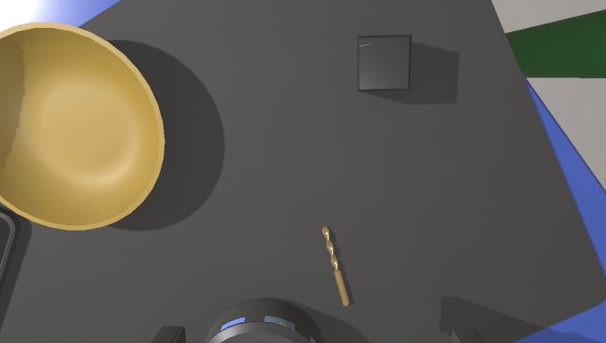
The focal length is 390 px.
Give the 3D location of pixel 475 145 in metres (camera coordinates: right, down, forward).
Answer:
(0.108, -0.016, 0.243)

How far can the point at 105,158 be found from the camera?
25.2cm

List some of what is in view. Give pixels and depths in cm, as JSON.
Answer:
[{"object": "bowl", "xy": [59, 125], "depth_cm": 24.9}]

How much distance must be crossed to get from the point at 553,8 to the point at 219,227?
93.3 cm

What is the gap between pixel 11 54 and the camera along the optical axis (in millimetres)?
227

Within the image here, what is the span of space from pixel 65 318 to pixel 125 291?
0.05 meters

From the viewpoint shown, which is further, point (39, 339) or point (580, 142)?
point (580, 142)

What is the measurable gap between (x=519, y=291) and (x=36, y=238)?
1.085 ft

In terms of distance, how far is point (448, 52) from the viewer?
23.1 centimetres

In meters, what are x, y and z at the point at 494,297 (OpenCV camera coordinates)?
(0.132, 0.087, 0.266)

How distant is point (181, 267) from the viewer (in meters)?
0.27

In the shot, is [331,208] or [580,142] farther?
[580,142]

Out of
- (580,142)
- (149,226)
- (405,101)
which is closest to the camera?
(405,101)

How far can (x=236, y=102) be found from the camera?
0.801 feet

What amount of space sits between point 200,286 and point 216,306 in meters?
0.02

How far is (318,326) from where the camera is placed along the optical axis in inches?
10.76

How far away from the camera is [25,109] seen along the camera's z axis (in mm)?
246

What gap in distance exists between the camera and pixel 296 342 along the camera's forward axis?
0.795ft
